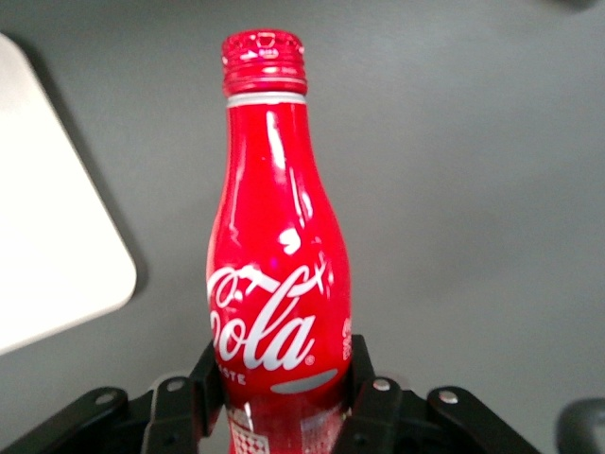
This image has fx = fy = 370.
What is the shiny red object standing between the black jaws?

It is a Coca-Cola bottle.

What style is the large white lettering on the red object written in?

The large white lettering is in a flowing, cursive script.

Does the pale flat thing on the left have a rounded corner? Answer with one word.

Yes

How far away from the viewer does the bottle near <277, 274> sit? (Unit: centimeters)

around 10.8 cm

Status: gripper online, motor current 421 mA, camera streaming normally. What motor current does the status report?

The reported motor current is 421 mA.

